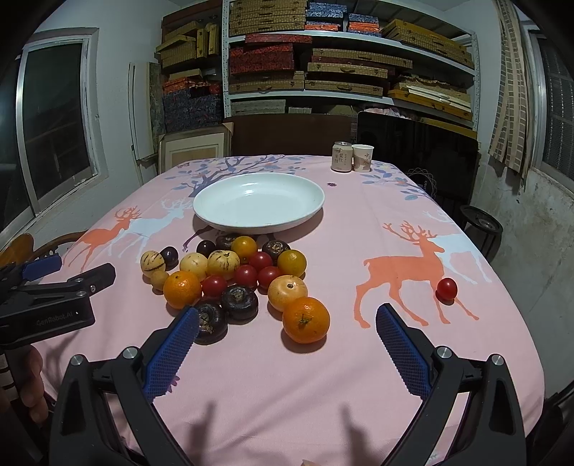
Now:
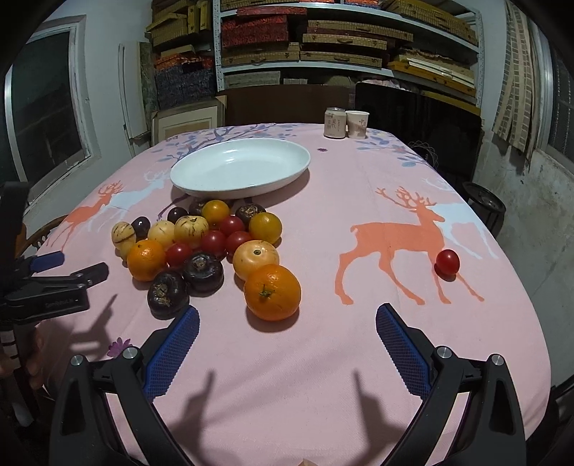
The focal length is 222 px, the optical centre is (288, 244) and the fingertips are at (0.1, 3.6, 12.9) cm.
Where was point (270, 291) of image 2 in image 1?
[307, 319]
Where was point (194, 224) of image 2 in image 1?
[228, 259]
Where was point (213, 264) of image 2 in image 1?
[250, 296]
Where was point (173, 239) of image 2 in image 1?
[206, 271]
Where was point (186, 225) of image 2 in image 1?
[221, 260]
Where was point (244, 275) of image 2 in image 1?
[281, 306]
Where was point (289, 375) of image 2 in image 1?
[320, 387]
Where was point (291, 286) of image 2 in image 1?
[323, 315]
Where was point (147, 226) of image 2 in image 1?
[175, 256]
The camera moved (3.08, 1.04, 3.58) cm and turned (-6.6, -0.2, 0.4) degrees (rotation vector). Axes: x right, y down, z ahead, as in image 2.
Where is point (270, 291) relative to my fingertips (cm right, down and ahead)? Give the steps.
Match in image 1: (307, 319)
Lens distortion: small
With the camera's turn undone = (307, 319) rotated by (6.6, 0.2, -0.4) degrees = (308, 291)
Disparity in x = 308 - 270 = 38 px
Pixels from centre = 308 - 288 = 20 px
Depth = (focal length × move right - pixels from centre × move ahead) / disparity = (222 × 3.08 - 20 × 3.58) / 38 = (683.76 - 71.6) / 38 = 612.16 / 38 = 16.1 cm
Right of the camera = (x - centre x) × depth / focal length = (270 - 288) × 16.1 / 222 = -1.3 cm
Down from the camera = (y - centre y) × depth / focal length = (291 - 244) × 16.1 / 222 = 3.4 cm
From the fingertips = (right, down, depth) - fingertips = (-1.3, 3.4, 16.1) - (0.1, 3.6, 12.9) = (-1.4, -0.2, 3.2) cm
Would closing now pinch that exact spot? no
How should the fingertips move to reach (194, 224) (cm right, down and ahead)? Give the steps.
Match in image 1: (228, 259)
Lens distortion: too large to triangulate
Depth by eye ≈ 23.0 cm
Right of the camera ≈ -10.4 cm
Down from the camera ≈ -2.2 cm
From the fingertips = (right, down, depth) - fingertips = (-10.4, -2.2, 23.0) - (0.1, 3.6, 12.9) = (-10.5, -5.8, 10.1) cm
Would closing now pinch that exact spot? no
